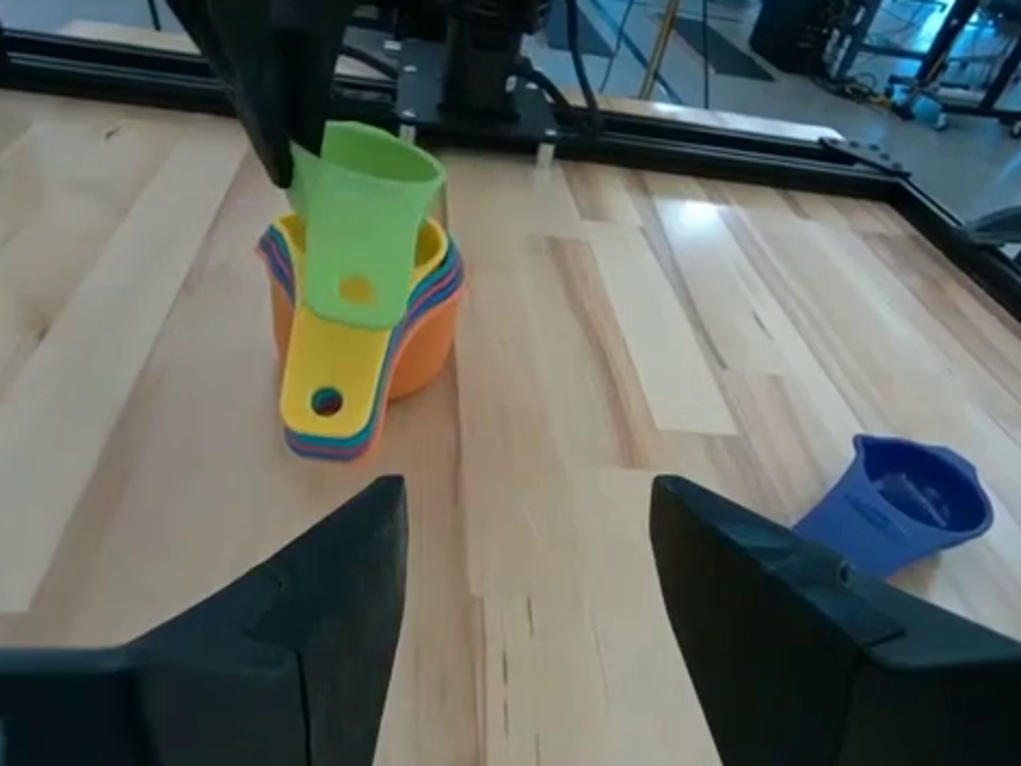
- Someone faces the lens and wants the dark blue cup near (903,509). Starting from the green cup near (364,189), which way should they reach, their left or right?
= left
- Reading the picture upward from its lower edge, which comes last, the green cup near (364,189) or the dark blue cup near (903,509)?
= the green cup
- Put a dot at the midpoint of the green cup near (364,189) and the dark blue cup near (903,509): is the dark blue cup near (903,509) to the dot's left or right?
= right
